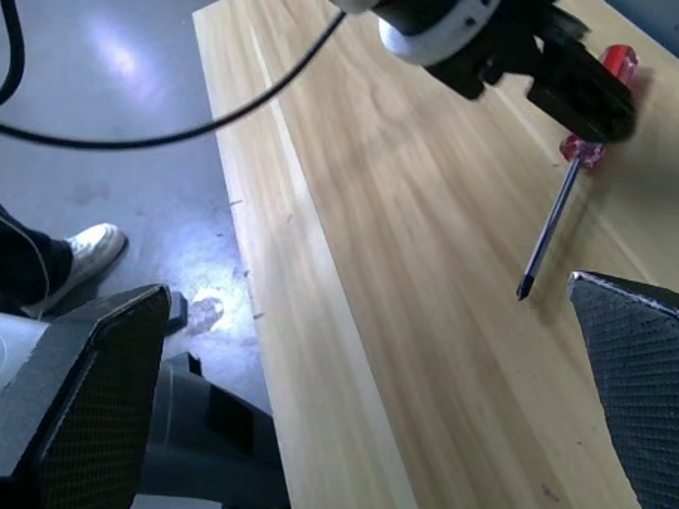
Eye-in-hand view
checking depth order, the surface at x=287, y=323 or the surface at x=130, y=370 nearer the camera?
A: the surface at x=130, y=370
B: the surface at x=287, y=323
A
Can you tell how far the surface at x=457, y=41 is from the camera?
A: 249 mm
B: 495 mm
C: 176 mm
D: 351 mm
A
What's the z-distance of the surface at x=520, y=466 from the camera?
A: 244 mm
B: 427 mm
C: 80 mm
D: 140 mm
A
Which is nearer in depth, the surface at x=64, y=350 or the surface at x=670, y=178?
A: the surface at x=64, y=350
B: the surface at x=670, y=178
A
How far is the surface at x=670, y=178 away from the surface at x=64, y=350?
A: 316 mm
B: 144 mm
A
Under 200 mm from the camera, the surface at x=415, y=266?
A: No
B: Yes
A
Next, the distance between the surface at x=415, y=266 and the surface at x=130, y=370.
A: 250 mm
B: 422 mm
A
